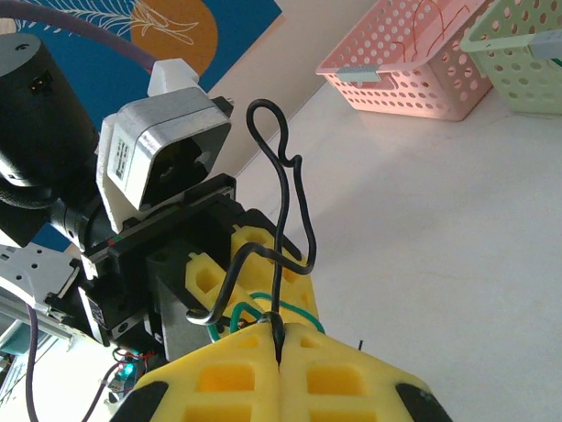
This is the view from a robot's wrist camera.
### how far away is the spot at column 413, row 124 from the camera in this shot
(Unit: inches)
16.2 inches.

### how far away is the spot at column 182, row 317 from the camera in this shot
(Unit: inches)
5.7 inches.

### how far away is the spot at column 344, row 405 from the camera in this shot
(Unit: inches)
2.3 inches.

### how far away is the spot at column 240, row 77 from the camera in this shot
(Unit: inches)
28.4 inches.

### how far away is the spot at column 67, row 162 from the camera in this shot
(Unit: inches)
7.5 inches.

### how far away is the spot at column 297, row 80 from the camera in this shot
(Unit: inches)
30.0 inches.

